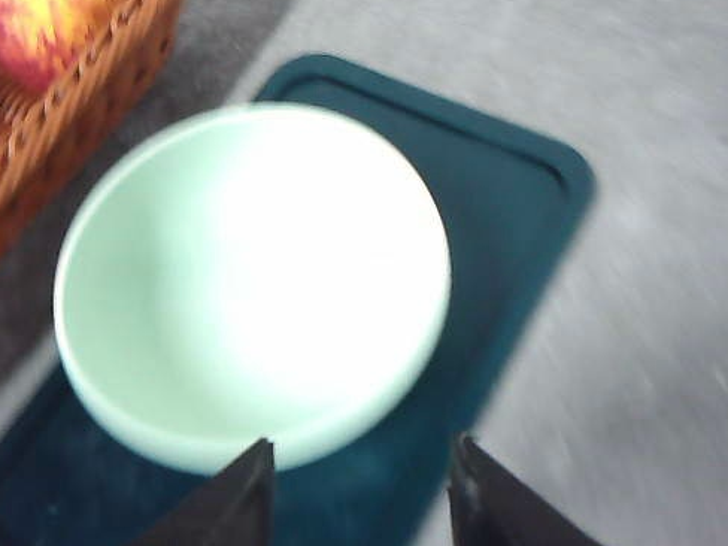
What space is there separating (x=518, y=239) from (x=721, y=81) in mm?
126

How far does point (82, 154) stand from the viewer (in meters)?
0.316

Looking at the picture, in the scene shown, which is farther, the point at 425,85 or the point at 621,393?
the point at 425,85

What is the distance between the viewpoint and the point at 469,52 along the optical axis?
33.4 centimetres

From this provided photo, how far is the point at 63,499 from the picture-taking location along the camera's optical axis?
0.259 metres

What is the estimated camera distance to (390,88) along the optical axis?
32.3 centimetres

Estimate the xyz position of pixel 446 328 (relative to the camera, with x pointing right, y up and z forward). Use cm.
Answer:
(3.4, -2.3, 27.5)

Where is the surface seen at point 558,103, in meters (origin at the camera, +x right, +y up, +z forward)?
(0.090, 0.078, 0.318)

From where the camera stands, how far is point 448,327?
0.275 metres

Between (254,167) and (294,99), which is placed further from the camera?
(294,99)

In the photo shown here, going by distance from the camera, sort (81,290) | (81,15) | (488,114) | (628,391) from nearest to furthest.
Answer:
(81,290)
(628,391)
(81,15)
(488,114)

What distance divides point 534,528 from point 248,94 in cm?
28.7

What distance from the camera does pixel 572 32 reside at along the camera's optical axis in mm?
334

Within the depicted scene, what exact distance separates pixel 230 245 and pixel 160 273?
1.18 inches

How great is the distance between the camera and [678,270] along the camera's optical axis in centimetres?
28.0

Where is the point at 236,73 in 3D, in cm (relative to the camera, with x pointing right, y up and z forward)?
(-6.4, 9.9, 34.2)

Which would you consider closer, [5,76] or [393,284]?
[393,284]

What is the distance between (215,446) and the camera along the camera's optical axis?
0.209 meters

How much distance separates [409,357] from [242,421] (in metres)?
0.068

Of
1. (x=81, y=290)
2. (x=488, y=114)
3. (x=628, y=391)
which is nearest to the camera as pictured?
(x=81, y=290)

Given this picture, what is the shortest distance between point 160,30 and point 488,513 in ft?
0.946

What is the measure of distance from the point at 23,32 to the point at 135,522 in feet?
0.669

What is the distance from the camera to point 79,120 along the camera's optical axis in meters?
0.296
